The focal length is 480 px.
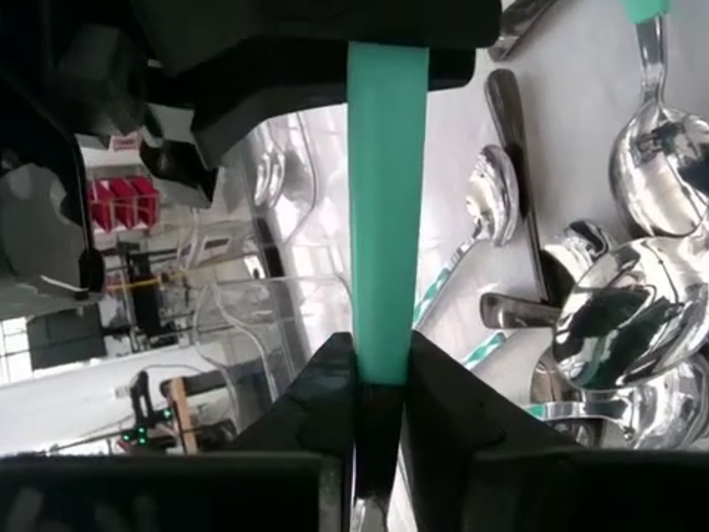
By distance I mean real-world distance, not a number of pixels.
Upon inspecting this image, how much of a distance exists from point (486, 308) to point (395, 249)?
0.493 ft

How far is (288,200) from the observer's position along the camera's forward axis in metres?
0.477

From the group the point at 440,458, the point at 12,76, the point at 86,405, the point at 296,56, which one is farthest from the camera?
the point at 86,405

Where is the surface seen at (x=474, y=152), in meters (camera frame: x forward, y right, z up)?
(0.235, 0.058, 0.055)

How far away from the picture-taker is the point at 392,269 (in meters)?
0.094

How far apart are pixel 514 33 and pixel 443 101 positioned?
0.184ft

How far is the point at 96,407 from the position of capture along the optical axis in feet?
9.506

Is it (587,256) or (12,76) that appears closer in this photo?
(12,76)

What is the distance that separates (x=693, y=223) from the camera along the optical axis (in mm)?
140

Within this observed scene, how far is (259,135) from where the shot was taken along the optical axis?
1.613 ft

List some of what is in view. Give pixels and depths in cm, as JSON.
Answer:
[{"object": "teal handle", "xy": [386, 192], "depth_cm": 9.4}]

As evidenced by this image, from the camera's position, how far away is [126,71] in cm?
11.1

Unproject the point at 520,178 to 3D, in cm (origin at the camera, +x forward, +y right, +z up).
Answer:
(20.7, 7.1, 3.7)

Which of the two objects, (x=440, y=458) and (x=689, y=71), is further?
(x=689, y=71)

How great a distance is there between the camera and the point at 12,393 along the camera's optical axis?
2788 mm

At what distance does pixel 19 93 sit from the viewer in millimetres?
100
